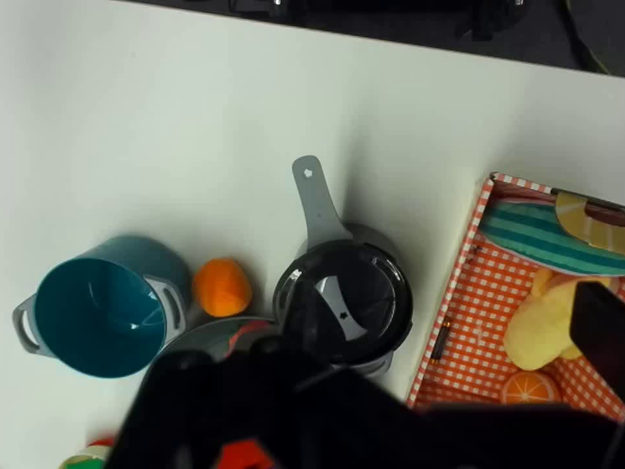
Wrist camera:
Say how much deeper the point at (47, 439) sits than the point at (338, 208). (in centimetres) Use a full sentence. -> The depth of the point at (47, 439) minus the depth of the point at (338, 208) comes out to 11.1 centimetres.
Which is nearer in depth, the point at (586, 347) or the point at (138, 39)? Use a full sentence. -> Checking the point at (586, 347) against the point at (138, 39), the one with less depth is the point at (586, 347).
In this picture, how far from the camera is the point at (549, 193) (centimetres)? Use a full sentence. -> The z-distance from the camera to the point at (549, 193) is 34.0 centimetres.
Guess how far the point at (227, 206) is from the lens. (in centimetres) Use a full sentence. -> The distance from the camera to the point at (227, 206) comes out to 47.0 centimetres.
